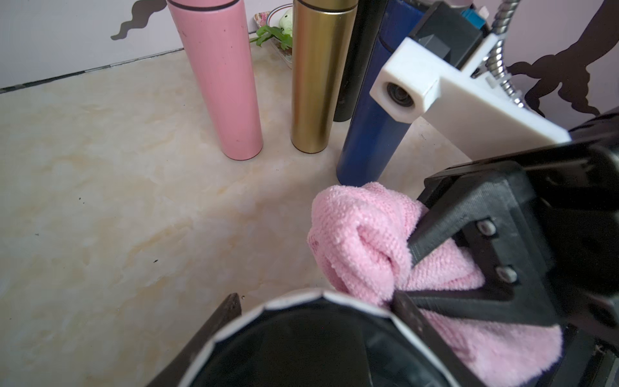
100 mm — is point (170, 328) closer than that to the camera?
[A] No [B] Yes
A
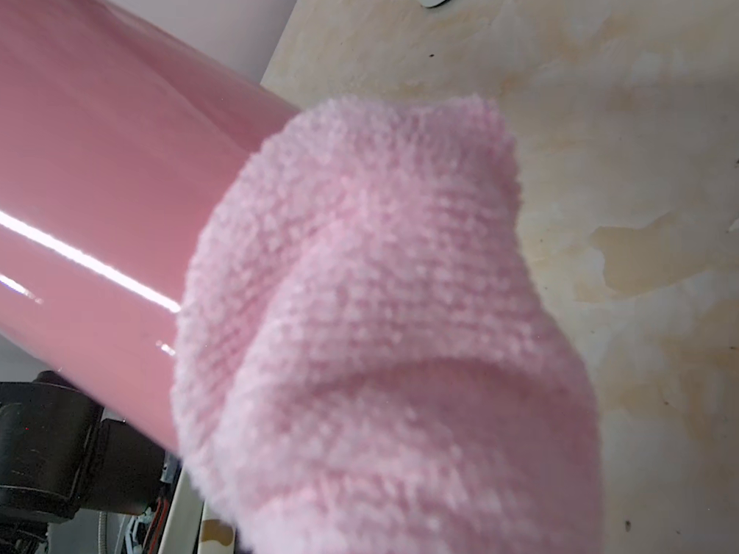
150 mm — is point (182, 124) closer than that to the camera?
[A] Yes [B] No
A
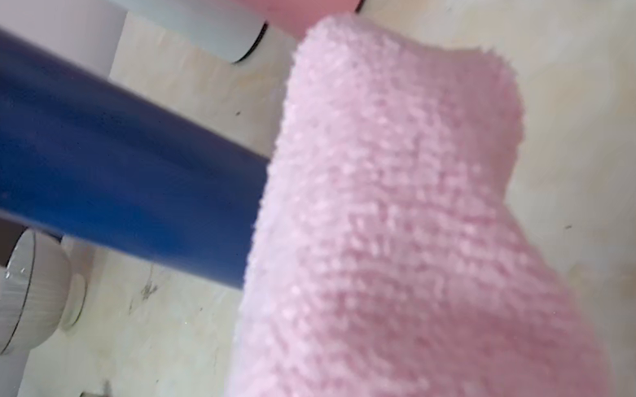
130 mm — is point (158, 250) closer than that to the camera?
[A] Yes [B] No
B
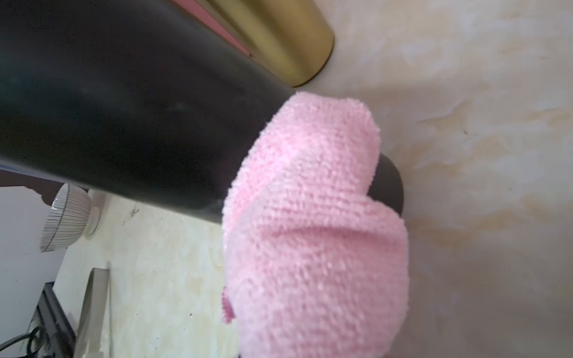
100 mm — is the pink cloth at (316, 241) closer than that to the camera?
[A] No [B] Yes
B
